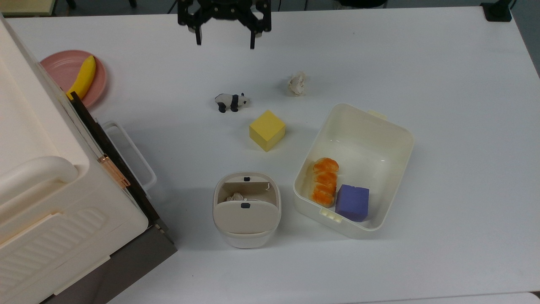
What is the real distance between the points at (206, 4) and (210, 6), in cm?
0.6
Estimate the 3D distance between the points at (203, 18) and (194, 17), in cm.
3.0
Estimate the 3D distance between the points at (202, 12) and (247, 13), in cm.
7.2
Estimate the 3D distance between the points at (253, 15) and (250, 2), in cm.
4.4
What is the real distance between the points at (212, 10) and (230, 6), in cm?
2.8
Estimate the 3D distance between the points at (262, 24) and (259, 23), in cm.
1.4
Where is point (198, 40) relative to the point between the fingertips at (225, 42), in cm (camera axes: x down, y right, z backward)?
0.2, -4.4, 1.7
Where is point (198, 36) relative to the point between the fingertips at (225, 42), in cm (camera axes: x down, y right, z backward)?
-0.3, -4.2, 2.6
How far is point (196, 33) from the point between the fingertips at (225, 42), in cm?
5.5
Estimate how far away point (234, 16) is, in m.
0.58
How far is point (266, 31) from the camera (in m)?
0.62
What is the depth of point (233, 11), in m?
0.58
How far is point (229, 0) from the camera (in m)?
0.54
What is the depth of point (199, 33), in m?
0.64
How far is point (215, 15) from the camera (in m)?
0.59
